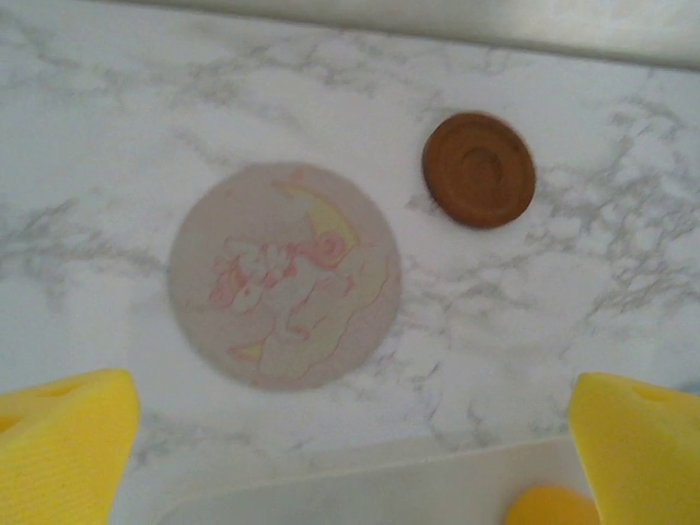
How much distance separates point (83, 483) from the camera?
3.09 inches

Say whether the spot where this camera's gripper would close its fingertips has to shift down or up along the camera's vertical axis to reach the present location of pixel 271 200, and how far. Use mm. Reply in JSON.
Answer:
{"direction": "up", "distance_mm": 78}

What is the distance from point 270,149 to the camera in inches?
13.92

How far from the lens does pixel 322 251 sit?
34.5 centimetres

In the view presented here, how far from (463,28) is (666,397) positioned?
0.43 metres

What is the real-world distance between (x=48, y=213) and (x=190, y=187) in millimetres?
100

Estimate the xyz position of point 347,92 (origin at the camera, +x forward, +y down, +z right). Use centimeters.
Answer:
(38.0, -15.0, -0.1)

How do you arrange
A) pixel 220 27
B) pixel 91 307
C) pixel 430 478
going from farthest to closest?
pixel 220 27 → pixel 430 478 → pixel 91 307

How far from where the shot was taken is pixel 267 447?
30.9cm

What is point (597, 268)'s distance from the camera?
0.40 meters

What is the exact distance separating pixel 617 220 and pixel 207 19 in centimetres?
42.5

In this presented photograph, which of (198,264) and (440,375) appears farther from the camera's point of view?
(440,375)

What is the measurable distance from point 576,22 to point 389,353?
0.37 meters

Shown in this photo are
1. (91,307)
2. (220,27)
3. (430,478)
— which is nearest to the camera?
(91,307)

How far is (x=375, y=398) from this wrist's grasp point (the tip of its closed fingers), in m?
0.25

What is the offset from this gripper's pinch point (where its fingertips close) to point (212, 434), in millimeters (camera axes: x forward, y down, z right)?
(207, 94, -97)

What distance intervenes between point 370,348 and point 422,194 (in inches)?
5.58

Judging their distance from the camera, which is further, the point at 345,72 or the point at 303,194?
the point at 345,72

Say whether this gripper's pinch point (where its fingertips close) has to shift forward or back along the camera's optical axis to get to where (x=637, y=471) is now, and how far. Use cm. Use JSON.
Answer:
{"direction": "back", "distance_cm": 2.1}

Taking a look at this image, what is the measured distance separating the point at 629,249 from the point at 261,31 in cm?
40.2

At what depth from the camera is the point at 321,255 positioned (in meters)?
0.34

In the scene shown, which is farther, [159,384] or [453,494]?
[453,494]

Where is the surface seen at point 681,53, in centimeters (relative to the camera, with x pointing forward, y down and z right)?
(47.6, -23.3, 37.4)

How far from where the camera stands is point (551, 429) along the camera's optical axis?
0.36 metres

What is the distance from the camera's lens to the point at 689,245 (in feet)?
1.42

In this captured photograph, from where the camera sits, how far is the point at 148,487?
0.942ft

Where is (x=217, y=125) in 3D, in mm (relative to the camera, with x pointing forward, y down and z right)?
(347, -110, -107)
